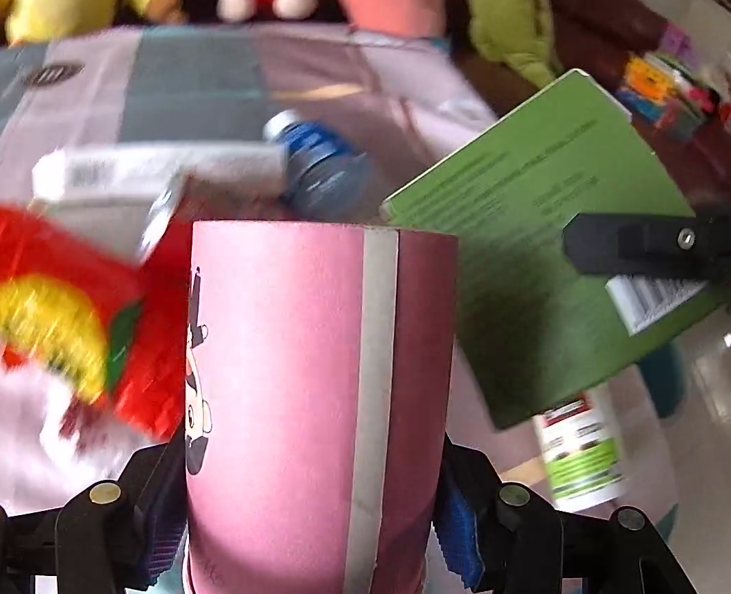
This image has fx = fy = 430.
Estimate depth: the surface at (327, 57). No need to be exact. 505 millimetres.
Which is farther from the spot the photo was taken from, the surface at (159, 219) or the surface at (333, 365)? The surface at (159, 219).
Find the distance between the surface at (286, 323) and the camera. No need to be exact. 63 millimetres.
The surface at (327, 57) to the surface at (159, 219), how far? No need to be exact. 432 millimetres.
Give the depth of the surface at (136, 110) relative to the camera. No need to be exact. 351 millimetres.
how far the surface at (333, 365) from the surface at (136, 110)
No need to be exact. 411 millimetres.
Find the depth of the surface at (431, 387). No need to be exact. 75 millimetres.
